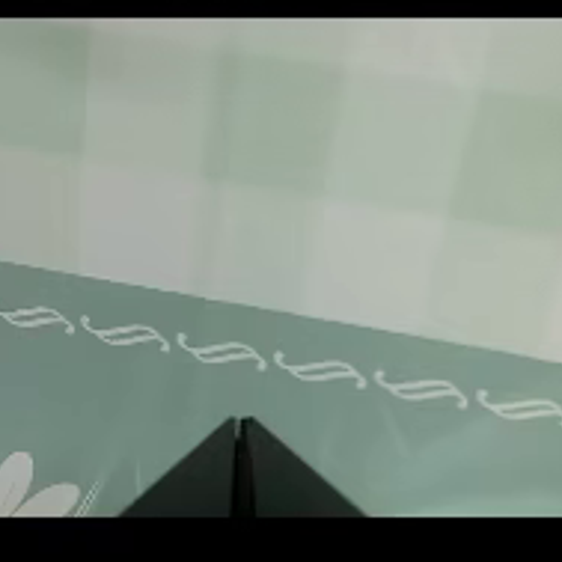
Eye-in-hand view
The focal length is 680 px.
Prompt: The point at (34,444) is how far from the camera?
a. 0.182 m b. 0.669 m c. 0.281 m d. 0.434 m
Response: c.

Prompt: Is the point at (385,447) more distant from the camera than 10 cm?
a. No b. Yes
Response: b.

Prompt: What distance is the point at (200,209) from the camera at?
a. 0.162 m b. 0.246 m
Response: b.

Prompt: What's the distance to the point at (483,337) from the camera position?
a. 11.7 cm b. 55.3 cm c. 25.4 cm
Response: c.

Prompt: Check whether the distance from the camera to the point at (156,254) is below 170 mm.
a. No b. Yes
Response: a.

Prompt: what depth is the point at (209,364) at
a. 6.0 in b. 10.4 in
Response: b.

